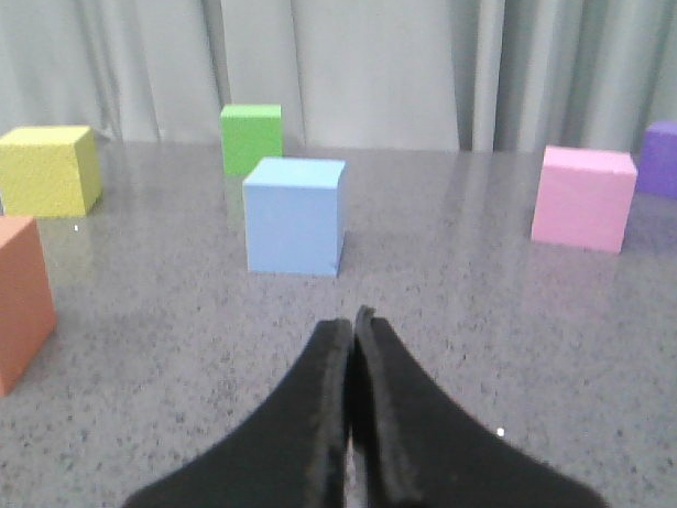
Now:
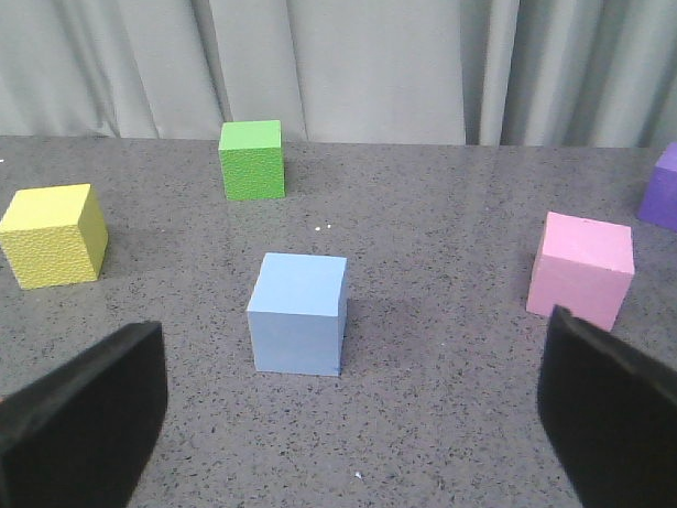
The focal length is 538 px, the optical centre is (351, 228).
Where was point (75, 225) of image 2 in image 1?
[71, 145]
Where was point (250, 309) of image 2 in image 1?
[247, 184]
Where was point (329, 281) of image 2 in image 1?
[329, 173]
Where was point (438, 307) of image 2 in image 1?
[439, 237]
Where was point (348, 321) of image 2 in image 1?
[346, 243]
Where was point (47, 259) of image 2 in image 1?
[38, 184]
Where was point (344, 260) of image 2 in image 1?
[343, 164]
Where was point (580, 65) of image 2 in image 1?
[564, 78]
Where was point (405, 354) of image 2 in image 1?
[406, 264]
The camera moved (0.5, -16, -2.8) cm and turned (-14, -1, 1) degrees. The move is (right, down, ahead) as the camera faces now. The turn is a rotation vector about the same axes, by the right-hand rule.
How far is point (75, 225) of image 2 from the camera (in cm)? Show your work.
Match in image 1: (71, 145)
Lens distortion: small
Without the rotation = (71, 145) rotated by (14, 1, -1) degrees = (61, 9)
Shift in y = 9 - 225 = -216 px
Pixels from centre = 9 - 228 = -219 px
Depth = (focal length * move down - pixels from centre * move ahead) / shift = (538 * (-16) - (-219) * (-2.8)) / (-216) = (-8608 - 613.2) / (-216) = -9221.2 / (-216) = 42.7 cm
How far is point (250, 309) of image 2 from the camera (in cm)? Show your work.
Match in image 1: (247, 184)
Lens distortion: small
Without the rotation = (247, 184) rotated by (14, 1, -1) degrees = (250, 48)
Shift in y = 48 - 309 = -261 px
Pixels from centre = 48 - 228 = -180 px
Depth = (focal length * move down - pixels from centre * move ahead) / shift = (538 * (-16) - (-180) * (-2.8)) / (-261) = (-8608 - 504) / (-261) = -9112 / (-261) = 34.9 cm
